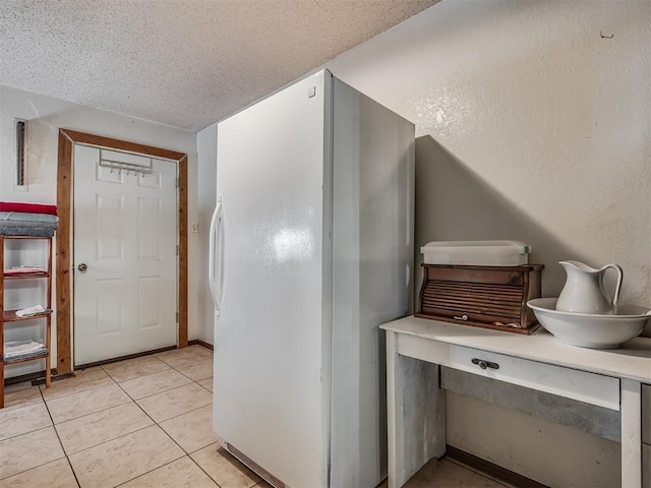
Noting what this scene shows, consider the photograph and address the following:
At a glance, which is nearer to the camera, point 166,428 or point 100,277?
point 166,428

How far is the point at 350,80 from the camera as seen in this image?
2350 mm

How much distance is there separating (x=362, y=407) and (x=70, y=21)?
2700 millimetres

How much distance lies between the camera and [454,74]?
1.83 meters

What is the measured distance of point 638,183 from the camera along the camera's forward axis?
4.28 ft

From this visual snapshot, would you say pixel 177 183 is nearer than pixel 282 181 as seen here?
No

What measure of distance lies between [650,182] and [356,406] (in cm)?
146

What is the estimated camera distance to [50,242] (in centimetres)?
283

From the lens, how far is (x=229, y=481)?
1650 millimetres

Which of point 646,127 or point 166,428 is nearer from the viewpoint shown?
point 646,127

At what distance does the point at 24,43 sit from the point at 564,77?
317cm

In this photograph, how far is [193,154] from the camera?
3949 millimetres

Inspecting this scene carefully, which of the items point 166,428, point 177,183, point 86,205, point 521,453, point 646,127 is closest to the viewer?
point 646,127

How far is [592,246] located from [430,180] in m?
0.83

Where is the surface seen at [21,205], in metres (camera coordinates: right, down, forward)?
(-2.30, -0.29, 2.54)

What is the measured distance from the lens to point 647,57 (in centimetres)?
128

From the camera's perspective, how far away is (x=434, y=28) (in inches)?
74.8

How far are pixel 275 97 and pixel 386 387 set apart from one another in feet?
4.85

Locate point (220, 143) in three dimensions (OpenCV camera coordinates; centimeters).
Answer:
(-59, -56, 188)

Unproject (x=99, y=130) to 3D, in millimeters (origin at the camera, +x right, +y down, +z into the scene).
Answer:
(-2210, -1107, 3279)

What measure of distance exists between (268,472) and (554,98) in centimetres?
215

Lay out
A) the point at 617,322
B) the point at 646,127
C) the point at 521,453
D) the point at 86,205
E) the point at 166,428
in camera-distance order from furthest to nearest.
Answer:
the point at 86,205, the point at 166,428, the point at 521,453, the point at 646,127, the point at 617,322

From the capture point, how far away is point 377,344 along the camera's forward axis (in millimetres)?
1597
